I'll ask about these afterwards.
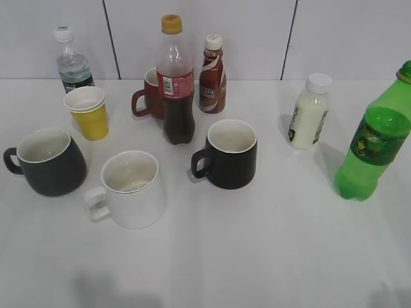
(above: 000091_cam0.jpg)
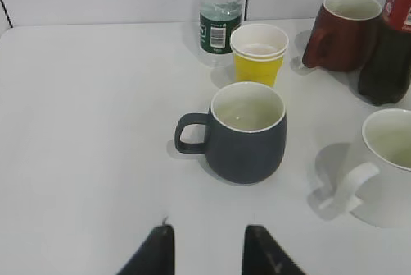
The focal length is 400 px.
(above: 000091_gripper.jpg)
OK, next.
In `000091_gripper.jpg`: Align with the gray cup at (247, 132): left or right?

Right.

